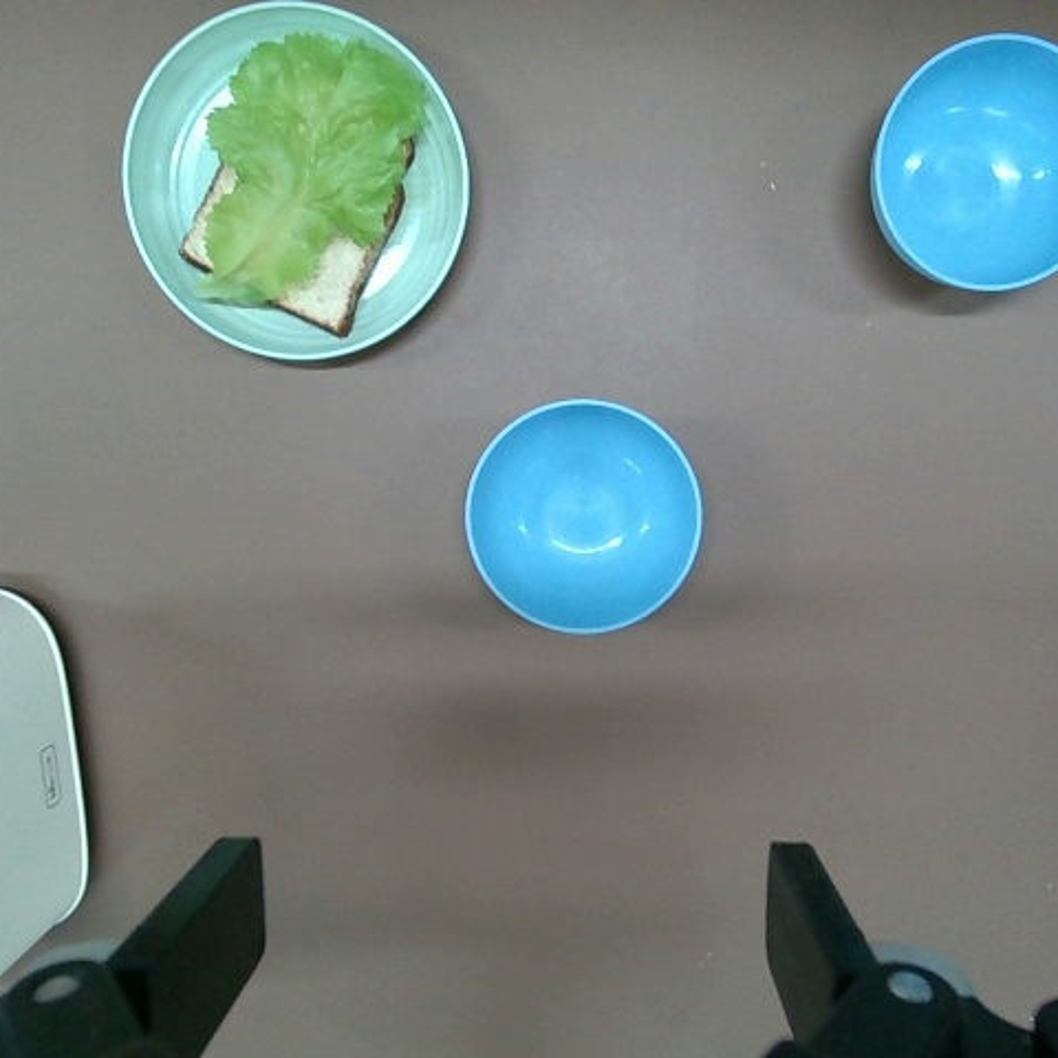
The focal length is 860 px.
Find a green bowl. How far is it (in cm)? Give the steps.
Pixel: (166, 164)
Edges: (124, 181), (468, 181)
Span in pixels = 468 - 124 = 344 px
Physical span ≈ 20.4 cm
Depth = focal length × physical span / span in pixels = 860 × 20.4 / 344 = 51.0 cm
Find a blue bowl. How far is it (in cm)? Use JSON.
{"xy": [995, 170], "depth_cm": 51.2}
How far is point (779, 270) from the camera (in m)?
0.528
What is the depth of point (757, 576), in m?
0.552
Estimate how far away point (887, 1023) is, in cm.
9.7
